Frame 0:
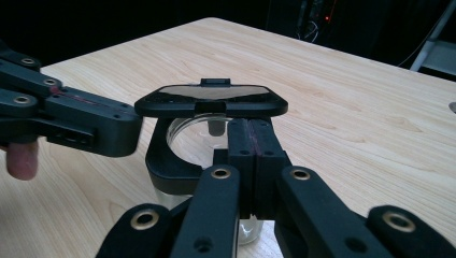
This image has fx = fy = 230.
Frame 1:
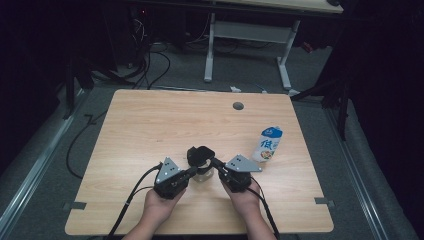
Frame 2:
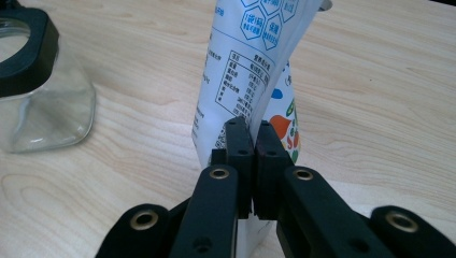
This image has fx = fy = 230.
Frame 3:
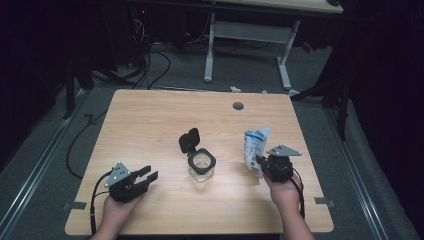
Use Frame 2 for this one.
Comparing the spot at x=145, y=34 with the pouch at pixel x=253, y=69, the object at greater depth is the spot at x=145, y=34.
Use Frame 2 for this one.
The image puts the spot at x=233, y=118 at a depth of 11.9 cm.
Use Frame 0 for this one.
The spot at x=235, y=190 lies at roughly 6.5 cm from the camera.
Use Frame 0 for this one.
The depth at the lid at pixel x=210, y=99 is 11.7 cm.
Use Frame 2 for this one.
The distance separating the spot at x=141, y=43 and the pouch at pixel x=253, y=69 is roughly 21.8 cm.
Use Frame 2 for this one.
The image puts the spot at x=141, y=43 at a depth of 27.4 cm.
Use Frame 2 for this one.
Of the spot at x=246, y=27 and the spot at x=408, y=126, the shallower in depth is the spot at x=246, y=27.
